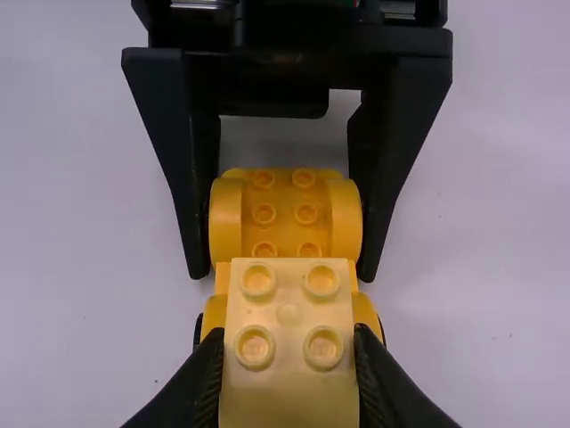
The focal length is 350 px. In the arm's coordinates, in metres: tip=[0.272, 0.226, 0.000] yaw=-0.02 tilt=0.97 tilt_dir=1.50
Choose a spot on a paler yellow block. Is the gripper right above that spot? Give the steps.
Paler yellow block: pixel (289, 374)
Where the gripper would land: (288, 346)
Error right in the image ≈ 0.000 m
Error up in the image ≈ -0.008 m
Image right, in the arm's axes = (cos(yaw), sin(yaw)) = (cos(-0.02), sin(-0.02)) = (1.000, -0.020)
Image up, in the arm's axes = (-sin(yaw), cos(yaw)) = (0.020, 1.000)
Move = error right · image right + error up · image up = 0.000 · (1.000, -0.020) + (-0.008) · (0.020, 1.000) = (0.000, -0.008) m
New position = tip + move = (0.272, 0.226) + (0.000, -0.008) = (0.272, 0.218) m
Length of the move = √(0.000² + (-0.008)²) = 0.008 m
Lined up (within 0.02 m)? 0.008 < 0.02, so yes
